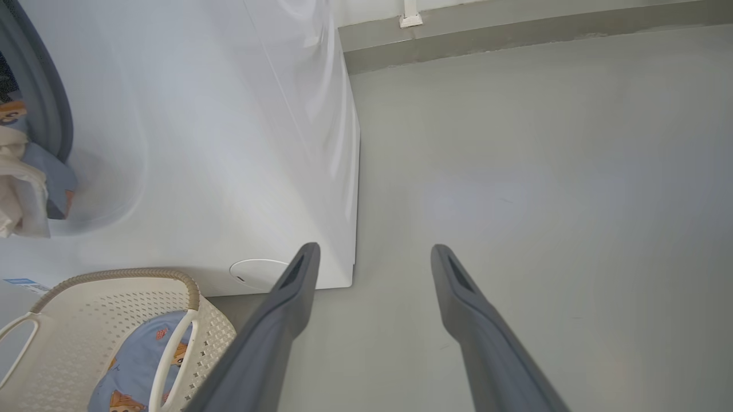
does the point at 429,98 exceed 120 cm in distance from the camera
Write 1 for yes and 0 for no. 0
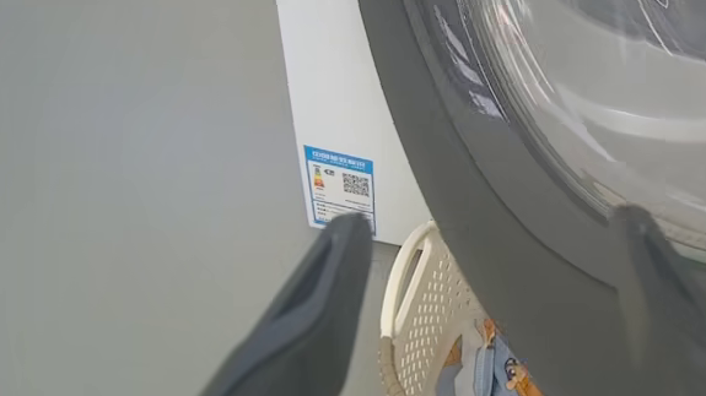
does the point at 626,49 exceed 28 cm in distance from the camera
Write 1 for yes and 0 for no. 1
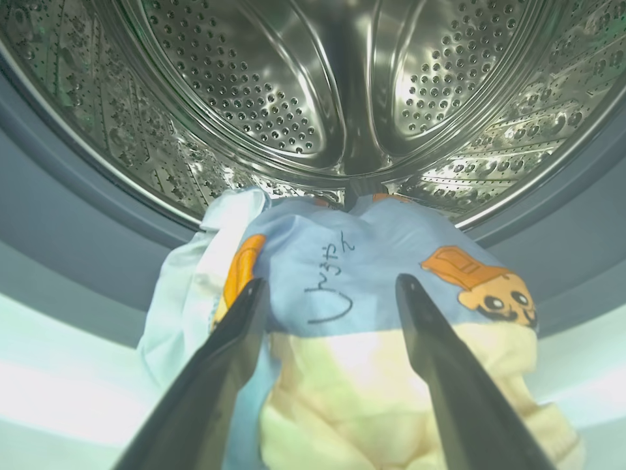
does the point at 0,132 exceed 30 cm in distance from the camera
Write 1 for yes and 0 for no. 0
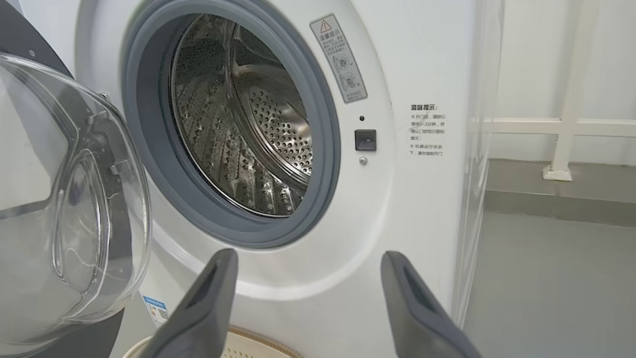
does the point at 10,239 exceed 49 cm in distance from the camera
Write 1 for yes and 0 for no. 0
